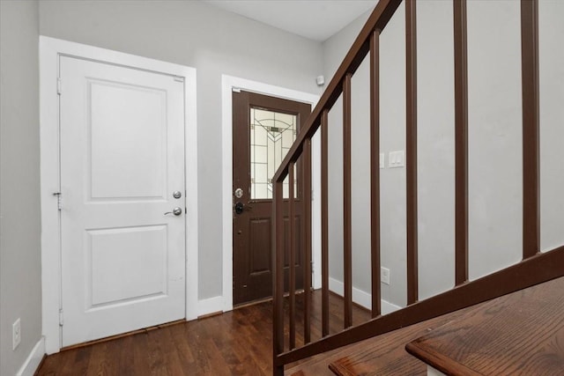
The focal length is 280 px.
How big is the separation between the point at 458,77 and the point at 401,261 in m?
1.87

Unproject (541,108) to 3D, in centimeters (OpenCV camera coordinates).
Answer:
(138, -42, 150)

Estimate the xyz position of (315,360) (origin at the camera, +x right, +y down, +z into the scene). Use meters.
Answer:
(0.19, 1.01, 1.64)

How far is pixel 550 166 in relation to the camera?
1460 mm

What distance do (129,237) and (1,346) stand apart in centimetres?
86

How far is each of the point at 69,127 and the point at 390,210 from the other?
2409 millimetres

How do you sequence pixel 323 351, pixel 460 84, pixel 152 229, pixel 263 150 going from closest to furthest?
1. pixel 460 84
2. pixel 323 351
3. pixel 152 229
4. pixel 263 150

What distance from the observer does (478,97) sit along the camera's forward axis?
1.73 m

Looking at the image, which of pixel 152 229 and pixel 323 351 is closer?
pixel 323 351

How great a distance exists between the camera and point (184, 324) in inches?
86.5

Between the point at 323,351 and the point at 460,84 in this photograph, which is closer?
the point at 460,84

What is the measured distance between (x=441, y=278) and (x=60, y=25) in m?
3.08

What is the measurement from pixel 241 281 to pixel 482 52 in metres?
2.44

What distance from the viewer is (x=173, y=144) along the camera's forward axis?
2219mm

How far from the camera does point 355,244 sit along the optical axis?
103 inches

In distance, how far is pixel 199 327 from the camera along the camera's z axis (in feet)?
7.07

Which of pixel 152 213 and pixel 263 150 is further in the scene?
pixel 263 150

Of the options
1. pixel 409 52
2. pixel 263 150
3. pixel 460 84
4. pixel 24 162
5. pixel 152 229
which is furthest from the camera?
pixel 263 150

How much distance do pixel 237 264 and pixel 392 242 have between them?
4.37 ft

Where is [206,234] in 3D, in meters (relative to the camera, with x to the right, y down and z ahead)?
(-0.63, 0.39, 2.36)

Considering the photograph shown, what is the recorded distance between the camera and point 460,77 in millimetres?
602

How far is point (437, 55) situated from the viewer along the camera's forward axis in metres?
1.97

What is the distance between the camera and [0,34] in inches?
53.4
